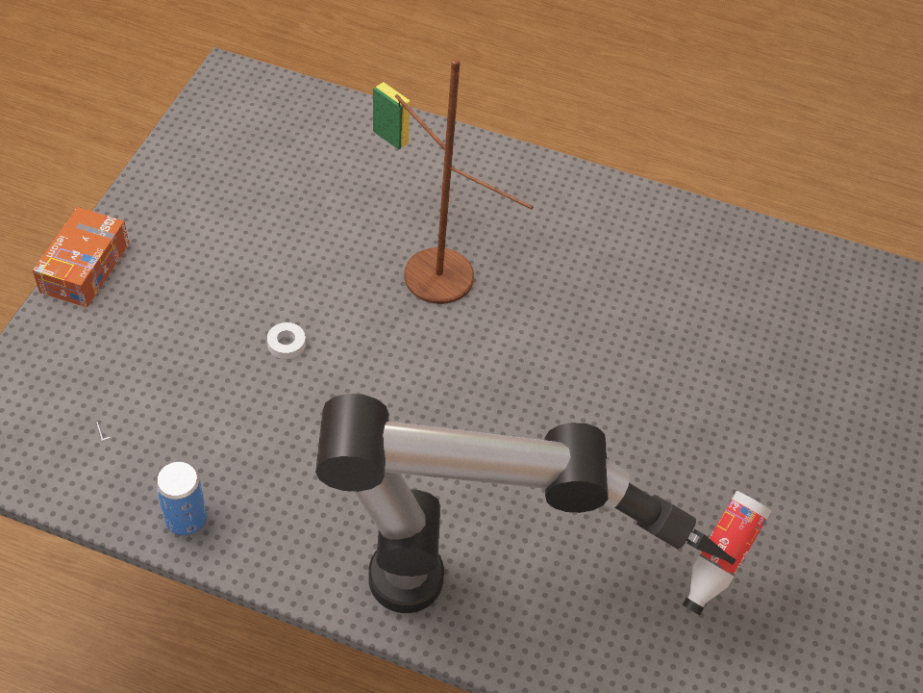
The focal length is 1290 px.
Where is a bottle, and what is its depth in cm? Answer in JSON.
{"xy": [732, 542], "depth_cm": 188.2}
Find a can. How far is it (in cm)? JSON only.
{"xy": [181, 498], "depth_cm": 193.2}
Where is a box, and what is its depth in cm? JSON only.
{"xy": [81, 257], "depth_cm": 226.5}
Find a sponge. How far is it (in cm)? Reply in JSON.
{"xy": [390, 115], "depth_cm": 216.5}
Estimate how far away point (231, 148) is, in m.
2.53
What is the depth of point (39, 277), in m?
2.25
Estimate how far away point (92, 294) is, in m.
2.28
